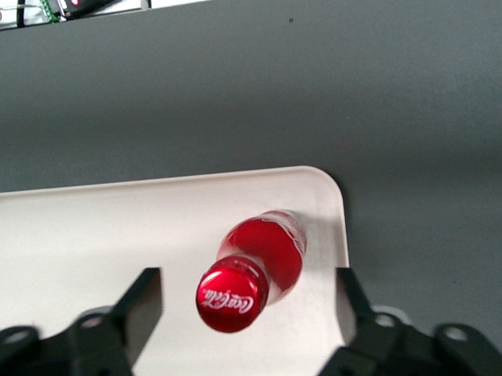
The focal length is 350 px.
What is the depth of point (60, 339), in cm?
10.1
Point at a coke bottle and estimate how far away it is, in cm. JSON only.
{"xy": [256, 268], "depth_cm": 16.8}
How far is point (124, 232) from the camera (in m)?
0.34
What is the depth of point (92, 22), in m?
0.37
